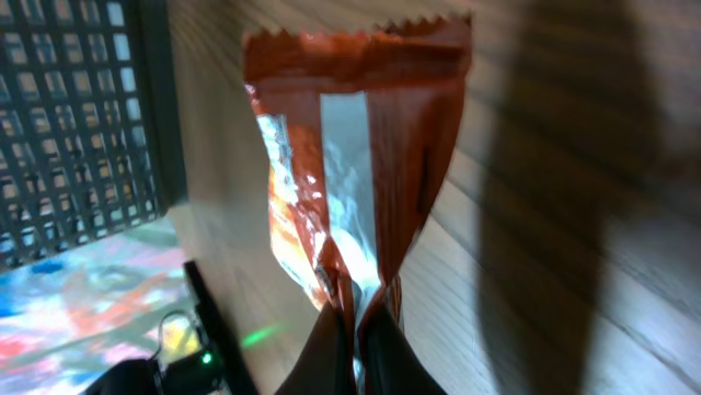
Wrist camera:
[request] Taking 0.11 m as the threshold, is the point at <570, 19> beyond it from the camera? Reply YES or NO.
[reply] NO
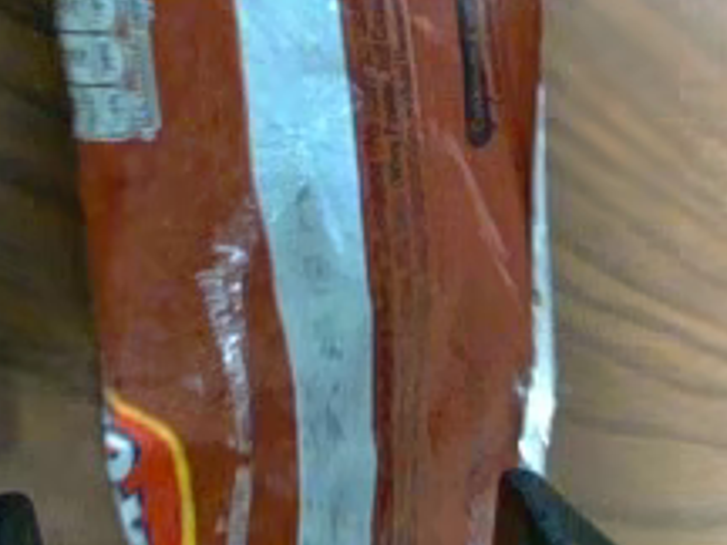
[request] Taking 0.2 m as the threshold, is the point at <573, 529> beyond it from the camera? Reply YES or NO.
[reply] NO
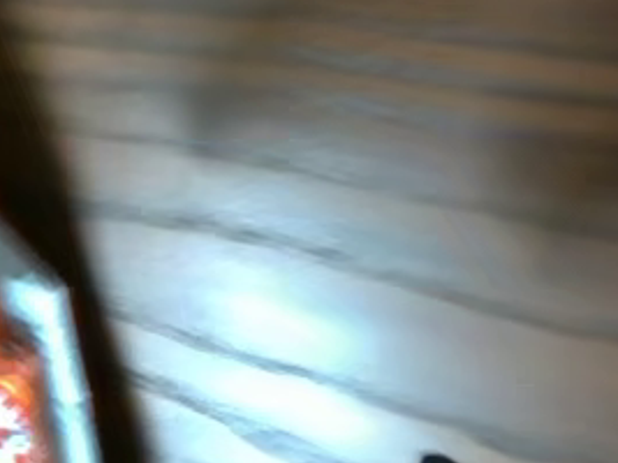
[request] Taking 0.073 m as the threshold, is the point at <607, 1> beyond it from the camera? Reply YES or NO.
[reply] YES
